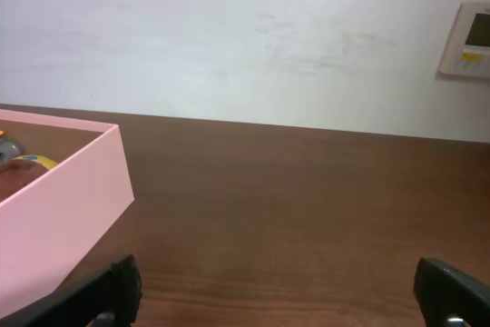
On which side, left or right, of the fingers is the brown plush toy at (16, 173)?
That's left.

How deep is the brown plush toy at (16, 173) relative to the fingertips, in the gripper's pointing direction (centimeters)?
About 14.7 cm along the axis.

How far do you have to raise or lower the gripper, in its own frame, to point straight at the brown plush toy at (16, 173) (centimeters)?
It's 3.9 cm down.

